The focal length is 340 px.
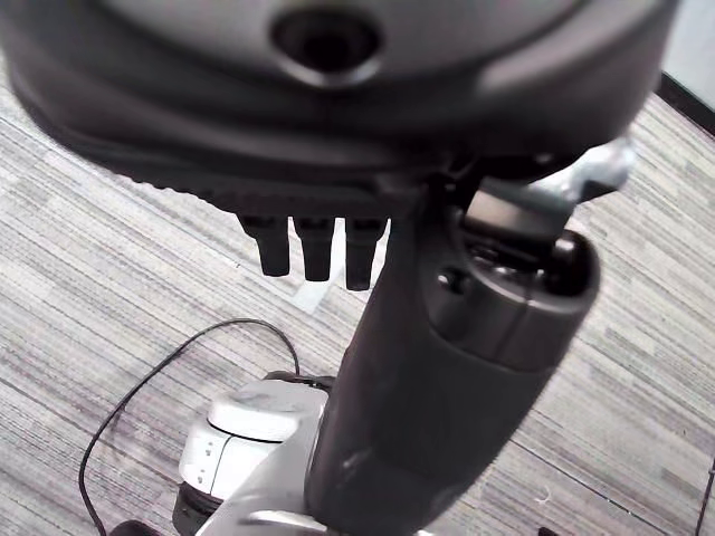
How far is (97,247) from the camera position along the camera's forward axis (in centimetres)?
58.2

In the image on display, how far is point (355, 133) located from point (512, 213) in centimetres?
3.3

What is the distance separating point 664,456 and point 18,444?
4.120ft

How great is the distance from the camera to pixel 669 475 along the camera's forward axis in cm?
73.1

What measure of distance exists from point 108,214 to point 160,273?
0.469 ft

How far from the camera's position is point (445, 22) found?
3.8cm

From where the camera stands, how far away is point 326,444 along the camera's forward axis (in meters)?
0.117

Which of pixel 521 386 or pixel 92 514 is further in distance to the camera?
pixel 92 514

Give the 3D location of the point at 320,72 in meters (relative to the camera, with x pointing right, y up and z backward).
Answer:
(-0.005, 0.028, -0.044)

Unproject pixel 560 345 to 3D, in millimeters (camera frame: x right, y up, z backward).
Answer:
(40, -12, -66)

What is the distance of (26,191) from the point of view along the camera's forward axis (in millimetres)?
573

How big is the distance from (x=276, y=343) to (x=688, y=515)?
3.282 feet

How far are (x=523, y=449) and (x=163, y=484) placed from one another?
664 millimetres

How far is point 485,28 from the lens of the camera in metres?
0.038

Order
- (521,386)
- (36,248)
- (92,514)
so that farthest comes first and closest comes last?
(36,248) → (92,514) → (521,386)

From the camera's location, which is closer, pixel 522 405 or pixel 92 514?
pixel 522 405

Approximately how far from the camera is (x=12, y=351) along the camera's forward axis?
0.524 m

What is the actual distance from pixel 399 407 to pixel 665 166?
4.042 feet

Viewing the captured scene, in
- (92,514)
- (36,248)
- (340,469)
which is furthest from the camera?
(36,248)

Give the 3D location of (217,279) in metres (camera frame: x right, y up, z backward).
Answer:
(-0.264, 0.007, -0.615)

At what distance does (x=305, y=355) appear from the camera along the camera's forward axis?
2.037ft

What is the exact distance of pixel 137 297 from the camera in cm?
58.1
